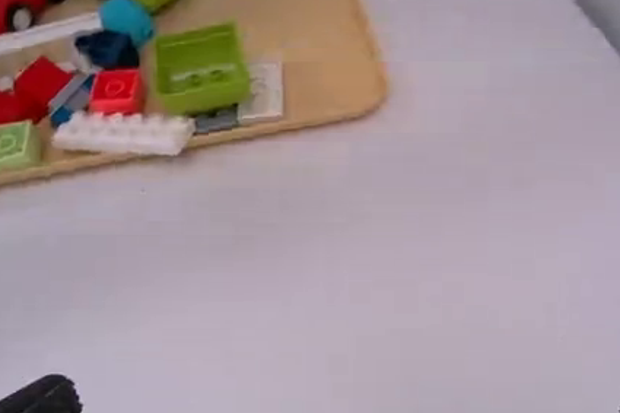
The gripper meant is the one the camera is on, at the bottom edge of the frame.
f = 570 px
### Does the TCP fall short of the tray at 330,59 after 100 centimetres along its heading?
no

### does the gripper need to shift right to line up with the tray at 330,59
no

